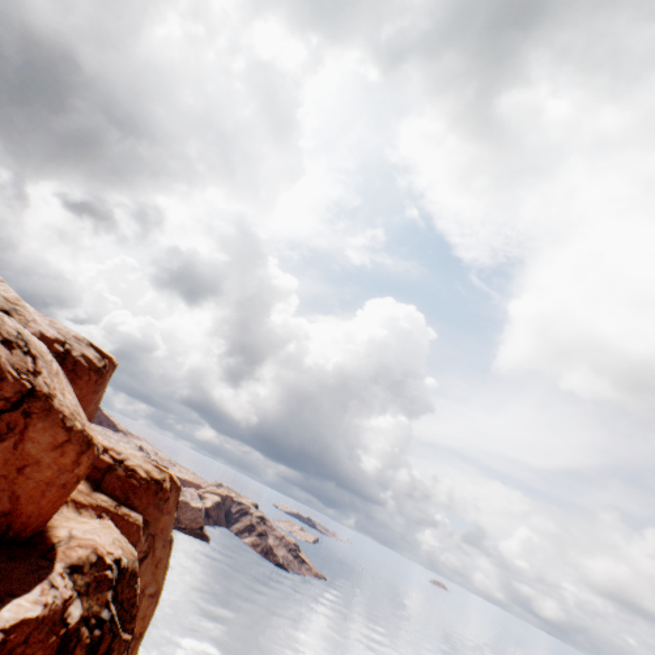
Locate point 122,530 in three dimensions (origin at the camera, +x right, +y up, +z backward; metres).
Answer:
(-21.15, -20.43, -42.77)

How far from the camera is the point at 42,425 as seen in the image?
91.3 ft

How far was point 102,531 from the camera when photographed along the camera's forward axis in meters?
32.4

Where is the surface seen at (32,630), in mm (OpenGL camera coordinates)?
(-15642, -15819, -22106)

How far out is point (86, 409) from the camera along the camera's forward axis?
38208 mm

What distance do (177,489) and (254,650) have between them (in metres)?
33.8

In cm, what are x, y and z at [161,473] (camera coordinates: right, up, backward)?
(-2084, -1788, -5181)

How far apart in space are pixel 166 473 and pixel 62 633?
29080 millimetres

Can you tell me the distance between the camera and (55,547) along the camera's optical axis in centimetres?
2841

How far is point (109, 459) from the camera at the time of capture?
4610 cm

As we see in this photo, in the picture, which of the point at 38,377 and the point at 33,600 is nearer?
the point at 33,600

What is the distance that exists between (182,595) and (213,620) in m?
7.43

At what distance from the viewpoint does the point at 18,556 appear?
86.8ft

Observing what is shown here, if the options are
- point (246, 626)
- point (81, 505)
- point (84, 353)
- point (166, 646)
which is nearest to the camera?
point (84, 353)

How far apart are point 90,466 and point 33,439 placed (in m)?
5.65

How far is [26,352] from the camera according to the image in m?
28.0

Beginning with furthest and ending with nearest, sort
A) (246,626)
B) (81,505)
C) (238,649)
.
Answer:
(246,626)
(238,649)
(81,505)

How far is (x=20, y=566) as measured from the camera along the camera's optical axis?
2548 cm

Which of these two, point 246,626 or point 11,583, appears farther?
point 246,626

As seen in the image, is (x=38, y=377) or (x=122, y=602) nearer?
(x=38, y=377)

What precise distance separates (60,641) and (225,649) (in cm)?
5010

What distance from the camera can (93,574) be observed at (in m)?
28.1

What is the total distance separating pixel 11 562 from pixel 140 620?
2808 cm
